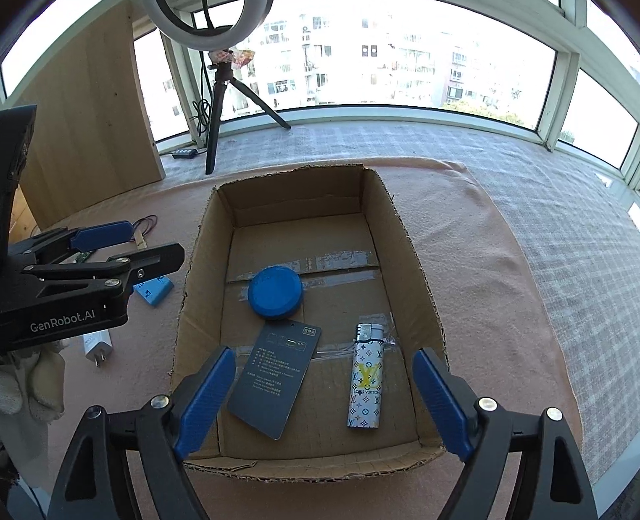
For my depth test, please say which of point column 397, row 64 and point column 254, row 428 is the farther object. Answer in a sentence.
Between point column 397, row 64 and point column 254, row 428, the object deeper in the scene is point column 397, row 64.
depth of point column 145, row 444
I need it in inches. Answer in a sentence.
The picture puts point column 145, row 444 at a depth of 1.8 in.
What's the depth of point column 390, row 95 in this frame? I need it in inches. Answer in a sentence.
Measured from the camera, point column 390, row 95 is 18.8 in away.
What depth would a depth sensor at the camera report for point column 168, row 161? I need it in inches. Answer in a sentence.
Measured from the camera, point column 168, row 161 is 18.3 in away.
Is point column 332, row 258 further back in the scene than point column 214, row 120?
no
need distance point column 332, row 258 to point column 397, row 64
I need it in inches. Answer in a sentence.
Point column 332, row 258 and point column 397, row 64 are 18.6 in apart.
